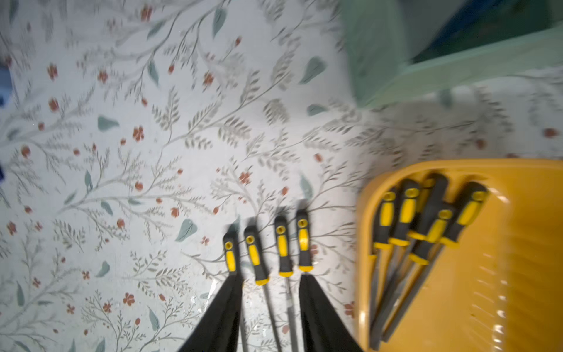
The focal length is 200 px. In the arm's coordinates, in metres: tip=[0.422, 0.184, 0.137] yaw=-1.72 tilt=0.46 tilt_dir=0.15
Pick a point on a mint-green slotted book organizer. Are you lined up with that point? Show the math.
Mint-green slotted book organizer: pixel (388, 78)
Going straight down, the gripper lands at: (290, 216)
Error right in the image ~ 0.072 m
Error up in the image ~ 0.112 m
Image right, in the arm's axes = (cos(yaw), sin(yaw)) = (cos(-1.72), sin(-1.72)) = (-0.149, -0.989)
Image up, in the arm's axes = (-sin(yaw), cos(yaw)) = (0.989, -0.149)
Move = error right * image right + error up * image up = 0.072 * (-0.149, -0.989) + 0.112 * (0.989, -0.149) = (0.100, -0.088) m
Goal = tip + move = (0.422, 0.184) + (0.100, -0.088) = (0.522, 0.096) m
Length of the move = sqrt(0.100**2 + (-0.088)**2) = 0.133 m
Lined up (within 0.02 m)? 0.133 >= 0.02, so no
